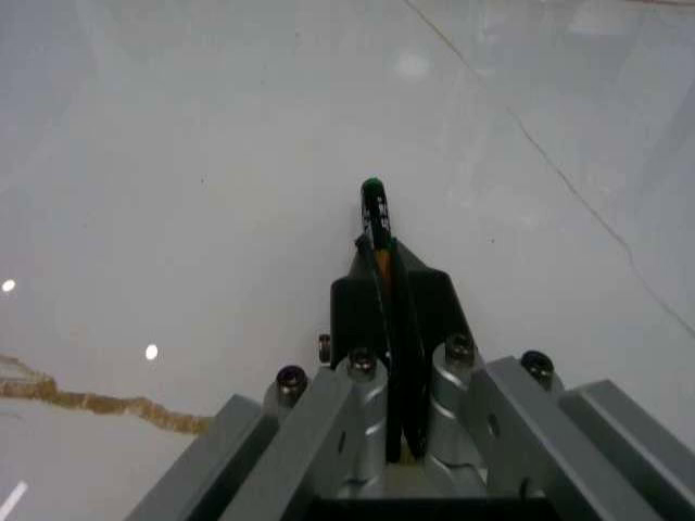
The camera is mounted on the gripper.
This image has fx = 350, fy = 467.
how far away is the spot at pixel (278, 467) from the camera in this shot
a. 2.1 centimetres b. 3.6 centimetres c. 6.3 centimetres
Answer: c
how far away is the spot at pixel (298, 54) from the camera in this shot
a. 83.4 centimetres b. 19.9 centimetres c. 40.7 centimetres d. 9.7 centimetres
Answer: b
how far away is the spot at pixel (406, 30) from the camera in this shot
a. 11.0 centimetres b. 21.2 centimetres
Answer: b
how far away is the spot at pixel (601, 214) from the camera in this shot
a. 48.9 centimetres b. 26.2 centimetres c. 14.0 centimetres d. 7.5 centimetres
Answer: c
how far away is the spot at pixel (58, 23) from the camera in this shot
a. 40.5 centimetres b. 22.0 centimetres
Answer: b
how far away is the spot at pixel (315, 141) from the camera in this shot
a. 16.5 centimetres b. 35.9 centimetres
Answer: a
